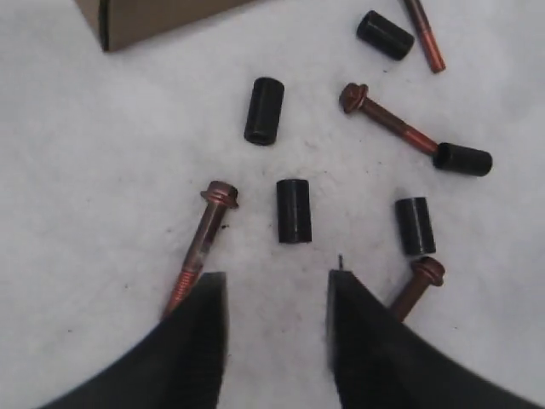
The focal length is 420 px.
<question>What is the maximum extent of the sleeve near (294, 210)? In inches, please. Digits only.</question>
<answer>1.3</answer>
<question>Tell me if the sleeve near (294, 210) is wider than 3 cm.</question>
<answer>Nope.</answer>
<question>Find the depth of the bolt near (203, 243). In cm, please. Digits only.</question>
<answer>20.4</answer>
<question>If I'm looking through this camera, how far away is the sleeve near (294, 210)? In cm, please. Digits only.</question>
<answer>21.9</answer>
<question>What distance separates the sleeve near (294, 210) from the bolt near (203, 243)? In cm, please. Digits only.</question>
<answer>5.0</answer>
